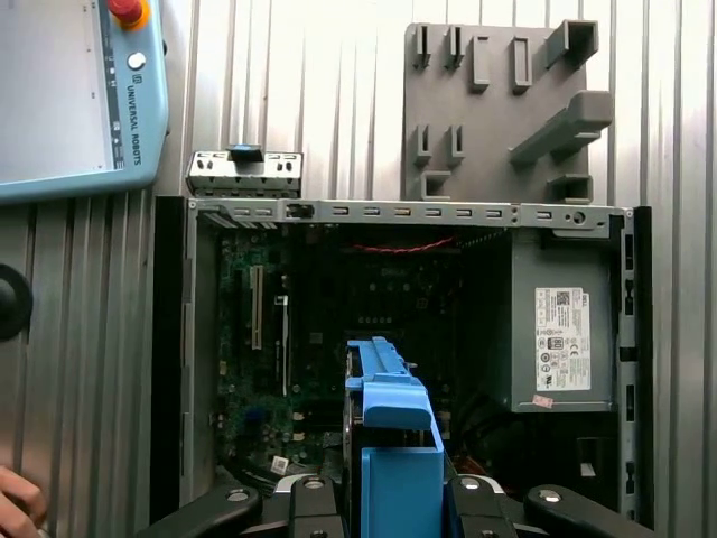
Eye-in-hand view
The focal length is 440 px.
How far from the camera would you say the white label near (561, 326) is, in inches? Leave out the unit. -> 13.1
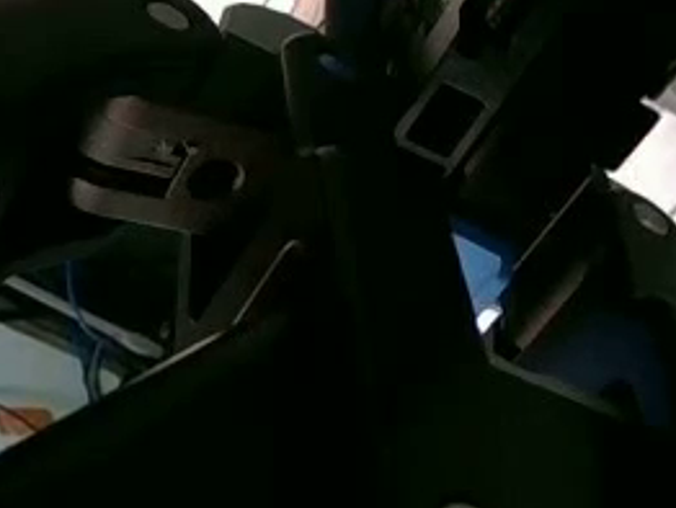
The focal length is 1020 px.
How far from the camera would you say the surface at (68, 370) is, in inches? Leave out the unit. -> 57.9
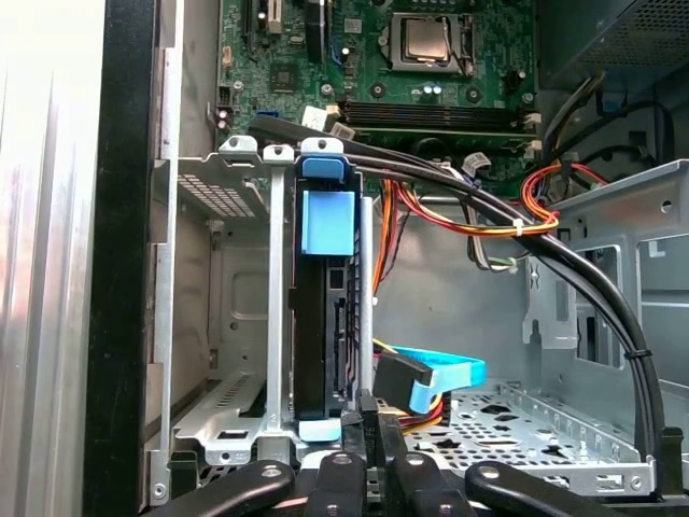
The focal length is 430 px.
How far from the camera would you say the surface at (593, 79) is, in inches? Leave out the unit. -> 12.6
